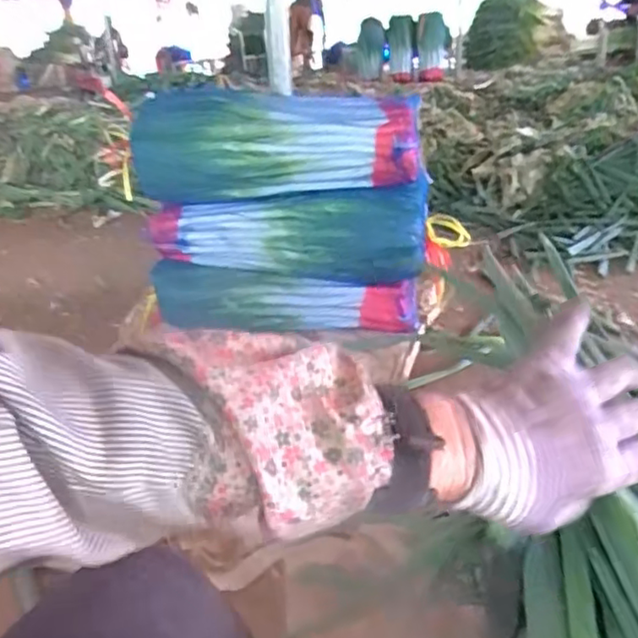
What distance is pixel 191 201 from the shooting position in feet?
5.098

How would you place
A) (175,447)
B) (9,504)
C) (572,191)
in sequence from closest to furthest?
(9,504) → (175,447) → (572,191)

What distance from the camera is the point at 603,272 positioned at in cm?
183.0

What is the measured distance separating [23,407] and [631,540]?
33.6cm

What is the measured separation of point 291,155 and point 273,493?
1.206 m

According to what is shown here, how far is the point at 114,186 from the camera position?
2.790 m

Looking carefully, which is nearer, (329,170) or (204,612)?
(204,612)

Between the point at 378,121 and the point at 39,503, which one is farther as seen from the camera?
the point at 378,121

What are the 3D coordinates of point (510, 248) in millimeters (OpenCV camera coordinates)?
(596, -221, 1984)

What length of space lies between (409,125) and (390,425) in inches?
43.83

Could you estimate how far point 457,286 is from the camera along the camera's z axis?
168.8cm

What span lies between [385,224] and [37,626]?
1.195m

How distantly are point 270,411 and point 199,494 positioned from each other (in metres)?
0.051

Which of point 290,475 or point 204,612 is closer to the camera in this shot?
point 290,475

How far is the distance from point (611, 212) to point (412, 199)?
100.0 centimetres

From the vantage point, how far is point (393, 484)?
322 mm

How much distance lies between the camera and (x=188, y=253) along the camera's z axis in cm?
154.5

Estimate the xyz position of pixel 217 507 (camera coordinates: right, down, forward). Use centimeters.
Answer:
(-4.9, 9.1, 30.0)

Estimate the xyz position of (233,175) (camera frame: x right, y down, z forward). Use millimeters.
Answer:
(-195, -327, 1438)

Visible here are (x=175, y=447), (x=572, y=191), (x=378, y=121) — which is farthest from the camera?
(x=572, y=191)

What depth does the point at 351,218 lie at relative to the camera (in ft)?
4.647

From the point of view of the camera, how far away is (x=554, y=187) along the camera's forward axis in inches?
90.73

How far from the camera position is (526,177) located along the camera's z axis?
2374 mm
